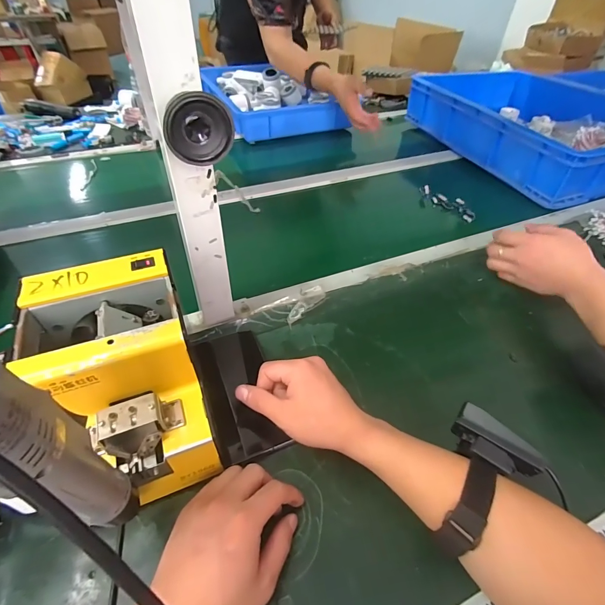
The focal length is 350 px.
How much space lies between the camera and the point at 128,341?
26.9 centimetres

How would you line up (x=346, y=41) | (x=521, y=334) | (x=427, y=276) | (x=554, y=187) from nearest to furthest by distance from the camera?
(x=521, y=334), (x=427, y=276), (x=554, y=187), (x=346, y=41)

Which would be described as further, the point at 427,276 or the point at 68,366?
the point at 427,276

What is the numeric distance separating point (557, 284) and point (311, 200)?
0.903m

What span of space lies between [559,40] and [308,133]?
3.886ft

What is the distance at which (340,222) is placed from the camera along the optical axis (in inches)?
50.20

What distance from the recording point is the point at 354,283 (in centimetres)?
53.3

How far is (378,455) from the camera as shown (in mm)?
308

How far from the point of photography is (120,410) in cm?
27.3

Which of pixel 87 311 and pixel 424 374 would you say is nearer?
pixel 87 311

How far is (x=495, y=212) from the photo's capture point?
3.315 ft

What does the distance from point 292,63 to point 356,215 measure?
502 millimetres

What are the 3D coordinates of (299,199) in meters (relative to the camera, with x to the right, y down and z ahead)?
(-0.012, -0.359, 1.226)

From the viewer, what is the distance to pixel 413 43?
1.912 m

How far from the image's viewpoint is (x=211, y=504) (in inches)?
10.61

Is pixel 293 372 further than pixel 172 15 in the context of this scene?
Yes

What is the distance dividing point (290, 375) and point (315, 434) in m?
0.059

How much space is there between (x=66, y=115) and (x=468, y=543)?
1368 millimetres

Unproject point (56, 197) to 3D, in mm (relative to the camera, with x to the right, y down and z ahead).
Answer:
(-719, -307, 1021)

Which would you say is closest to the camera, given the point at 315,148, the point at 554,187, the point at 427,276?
the point at 427,276

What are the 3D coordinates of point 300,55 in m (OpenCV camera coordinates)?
(-0.006, -0.727, 1.028)

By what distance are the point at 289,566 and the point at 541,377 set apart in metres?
0.350

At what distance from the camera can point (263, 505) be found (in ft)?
0.892
